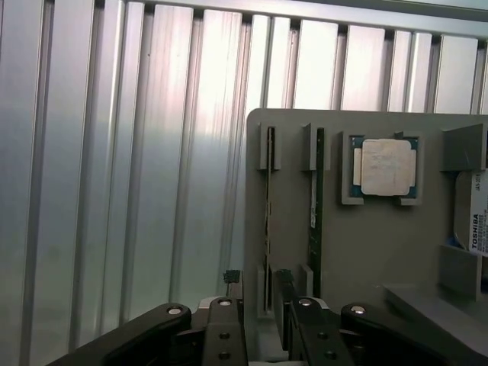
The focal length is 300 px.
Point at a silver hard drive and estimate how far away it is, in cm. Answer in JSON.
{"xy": [476, 221], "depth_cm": 21.5}
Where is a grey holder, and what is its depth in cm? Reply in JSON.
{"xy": [358, 252], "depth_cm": 24.2}
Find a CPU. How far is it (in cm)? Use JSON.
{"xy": [384, 168], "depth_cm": 22.9}
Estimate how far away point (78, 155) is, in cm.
24.4
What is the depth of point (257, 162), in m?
0.242
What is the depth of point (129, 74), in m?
0.244
